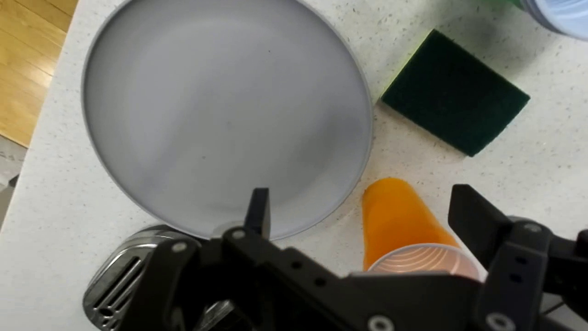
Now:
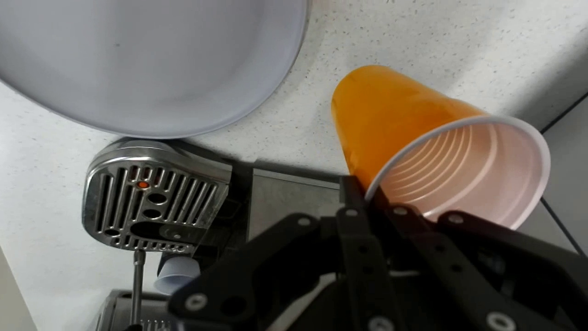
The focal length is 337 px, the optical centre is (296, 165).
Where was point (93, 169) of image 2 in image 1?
[127, 248]
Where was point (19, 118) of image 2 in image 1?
[84, 185]
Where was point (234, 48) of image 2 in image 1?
[287, 183]
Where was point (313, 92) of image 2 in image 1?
[337, 234]
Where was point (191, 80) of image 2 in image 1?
[242, 196]
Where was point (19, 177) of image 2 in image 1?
[47, 232]
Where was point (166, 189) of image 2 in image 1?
hidden
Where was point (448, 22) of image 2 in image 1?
hidden
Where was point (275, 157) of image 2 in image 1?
hidden
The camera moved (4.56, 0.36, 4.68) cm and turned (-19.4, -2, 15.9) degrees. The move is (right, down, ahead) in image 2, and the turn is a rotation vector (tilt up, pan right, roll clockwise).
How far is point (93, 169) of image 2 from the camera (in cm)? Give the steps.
Match in image 1: (127, 248)
Lens distortion: small
Corrected for the turn = (127, 248) rotated by (19.4, 2, -15.9) degrees = (161, 172)
Disparity in x = 161 - 93 = 68 px
Pixels from centre = 161 - 296 = -135 px
Depth = (focal length * move right - pixels from centre * move ahead) / disparity = (337 * 4.56 - (-135) * 4.68) / 68 = (1536.72 - (-631.8)) / 68 = 2168.52 / 68 = 31.9 cm
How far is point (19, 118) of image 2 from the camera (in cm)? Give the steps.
Match in image 1: (84, 185)
Lens distortion: small
Corrected for the turn = (84, 185) rotated by (19.4, 2, -15.9) degrees = (96, 127)
Disparity in x = 96 - 19 = 77 px
Pixels from centre = 96 - 296 = -200 px
Depth = (focal length * move right - pixels from centre * move ahead) / disparity = (337 * 4.56 - (-200) * 4.68) / 77 = (1536.72 - (-936)) / 77 = 2472.72 / 77 = 32.1 cm
